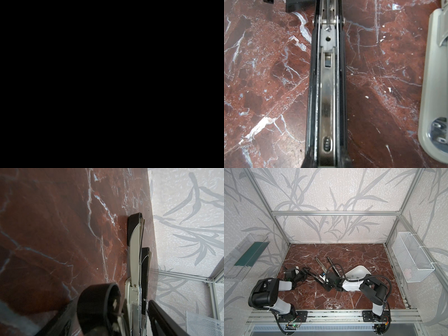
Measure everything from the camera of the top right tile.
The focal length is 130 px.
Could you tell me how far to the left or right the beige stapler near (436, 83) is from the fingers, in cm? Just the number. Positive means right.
11.1
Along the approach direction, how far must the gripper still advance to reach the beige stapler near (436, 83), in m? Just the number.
0.045
